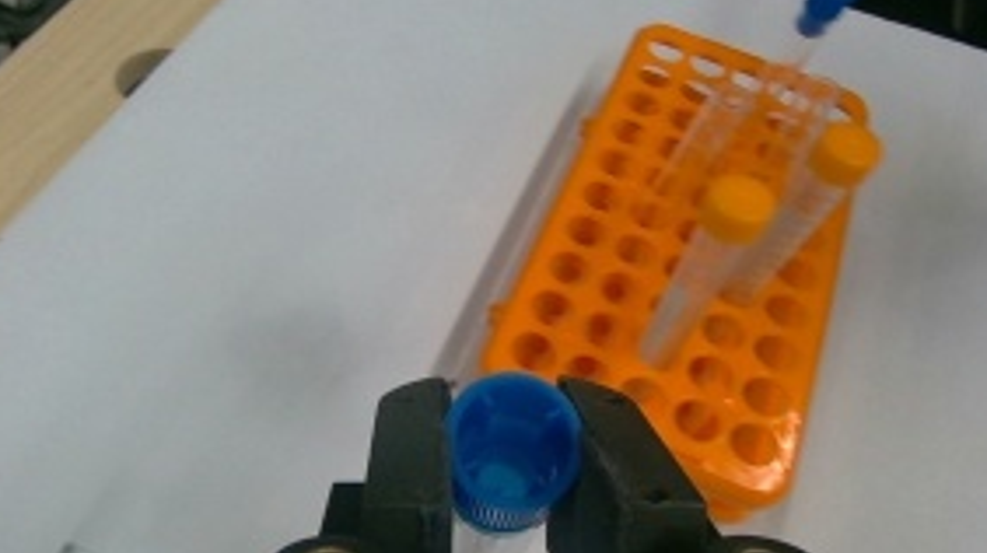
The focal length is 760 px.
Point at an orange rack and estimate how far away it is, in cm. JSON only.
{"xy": [726, 400], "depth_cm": 29.3}
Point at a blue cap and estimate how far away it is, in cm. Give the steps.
Location: (509, 418)
Edges: (514, 372), (514, 530)
Size in the image = 530 − 372 = 158 px
Real size ≈ 1.9 cm
Depth = focal length × real size / size in the image = 760 × 1.9 / 158 = 9.1 cm
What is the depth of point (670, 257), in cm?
32.4
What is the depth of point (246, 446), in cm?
32.1
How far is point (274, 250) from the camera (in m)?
0.369
